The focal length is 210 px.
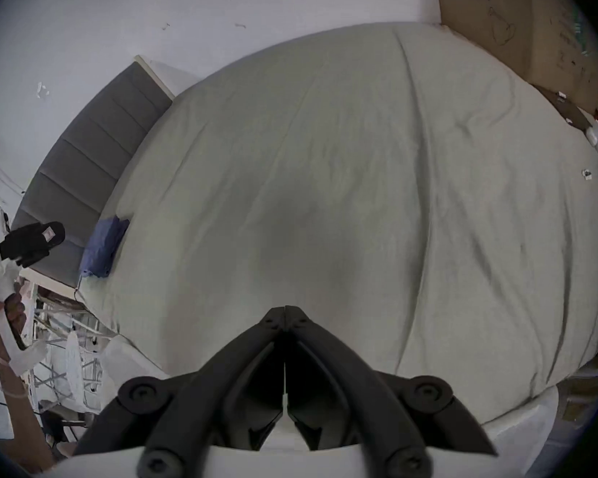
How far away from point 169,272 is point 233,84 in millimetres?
668

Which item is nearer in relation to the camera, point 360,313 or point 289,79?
point 360,313

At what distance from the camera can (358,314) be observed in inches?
7.52

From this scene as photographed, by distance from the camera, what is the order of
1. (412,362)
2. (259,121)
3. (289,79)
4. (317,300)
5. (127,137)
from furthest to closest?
(127,137)
(289,79)
(259,121)
(317,300)
(412,362)

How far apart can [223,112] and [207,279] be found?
0.469 m

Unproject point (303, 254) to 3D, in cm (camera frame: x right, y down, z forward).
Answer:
(0.5, 1.8, 23.7)

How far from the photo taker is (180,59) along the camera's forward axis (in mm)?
708

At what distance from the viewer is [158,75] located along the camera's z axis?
70.5 centimetres

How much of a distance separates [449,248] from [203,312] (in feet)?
1.007

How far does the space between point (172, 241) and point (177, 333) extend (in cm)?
16.5

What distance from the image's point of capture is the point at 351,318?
0.192 m

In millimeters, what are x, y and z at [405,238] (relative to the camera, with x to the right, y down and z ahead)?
(116, 1, 205)

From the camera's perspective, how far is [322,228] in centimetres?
24.2

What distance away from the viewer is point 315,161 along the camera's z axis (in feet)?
0.937

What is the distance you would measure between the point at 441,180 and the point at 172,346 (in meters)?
0.430

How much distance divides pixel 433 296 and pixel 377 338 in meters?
0.067

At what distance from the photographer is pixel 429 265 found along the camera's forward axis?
185 mm

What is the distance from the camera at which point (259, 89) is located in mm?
465

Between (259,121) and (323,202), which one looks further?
(259,121)

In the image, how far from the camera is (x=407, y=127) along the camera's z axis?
257 mm

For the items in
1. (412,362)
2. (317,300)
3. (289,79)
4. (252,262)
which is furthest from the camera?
(289,79)

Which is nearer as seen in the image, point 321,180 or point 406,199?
point 406,199

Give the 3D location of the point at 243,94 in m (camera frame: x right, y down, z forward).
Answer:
(-0.156, -0.423, 0.487)
